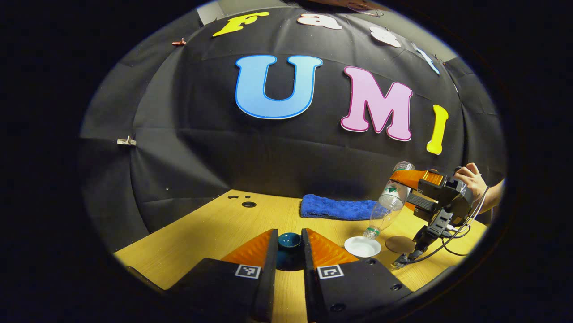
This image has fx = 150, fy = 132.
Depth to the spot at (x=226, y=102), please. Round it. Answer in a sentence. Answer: Looking through the camera, the spot at (x=226, y=102) is about 44 cm away.
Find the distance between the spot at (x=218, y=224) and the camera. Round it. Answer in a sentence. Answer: The depth of the spot at (x=218, y=224) is 31 cm.
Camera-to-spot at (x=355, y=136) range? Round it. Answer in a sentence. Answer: The depth of the spot at (x=355, y=136) is 45 cm.
